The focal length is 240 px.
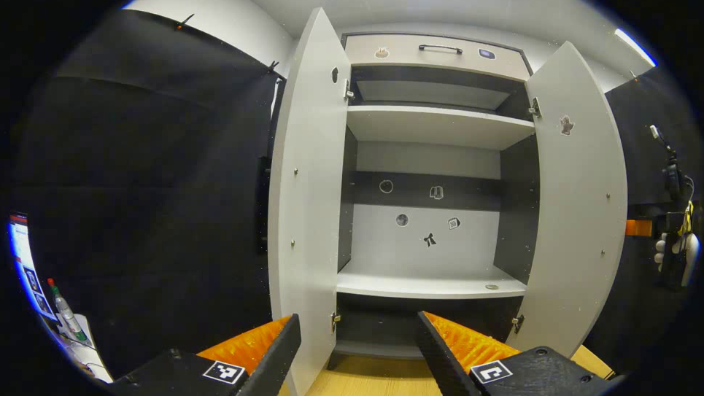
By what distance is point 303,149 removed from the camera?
29.3 centimetres

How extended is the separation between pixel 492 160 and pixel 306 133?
62.5 cm

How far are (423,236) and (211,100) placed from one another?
0.971 meters

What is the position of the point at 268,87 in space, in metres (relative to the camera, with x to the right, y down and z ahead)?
(-0.435, -0.654, 1.035)

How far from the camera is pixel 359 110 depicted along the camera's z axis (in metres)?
0.485

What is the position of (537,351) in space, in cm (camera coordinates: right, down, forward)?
(8.2, 7.5, 5.6)

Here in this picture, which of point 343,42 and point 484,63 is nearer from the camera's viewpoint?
point 484,63

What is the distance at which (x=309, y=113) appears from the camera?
0.990 ft

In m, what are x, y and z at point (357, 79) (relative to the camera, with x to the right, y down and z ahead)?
(0.009, -0.368, 0.565)

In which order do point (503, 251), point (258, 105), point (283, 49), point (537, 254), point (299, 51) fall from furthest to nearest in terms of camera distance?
point (283, 49)
point (258, 105)
point (503, 251)
point (537, 254)
point (299, 51)

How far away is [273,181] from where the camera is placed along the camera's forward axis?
24.6cm

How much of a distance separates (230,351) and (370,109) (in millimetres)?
511

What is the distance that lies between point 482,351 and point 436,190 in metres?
0.653

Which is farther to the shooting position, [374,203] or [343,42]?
[374,203]

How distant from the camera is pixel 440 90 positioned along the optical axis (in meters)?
0.587

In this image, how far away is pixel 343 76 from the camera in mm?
437

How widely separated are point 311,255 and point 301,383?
256 millimetres

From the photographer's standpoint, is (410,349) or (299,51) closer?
(299,51)

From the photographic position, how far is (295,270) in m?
0.280

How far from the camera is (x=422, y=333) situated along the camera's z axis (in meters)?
0.120

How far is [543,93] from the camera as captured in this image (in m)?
0.341

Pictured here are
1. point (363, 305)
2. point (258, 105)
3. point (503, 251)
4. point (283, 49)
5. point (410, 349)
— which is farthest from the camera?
point (283, 49)

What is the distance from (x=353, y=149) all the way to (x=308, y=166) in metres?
0.374
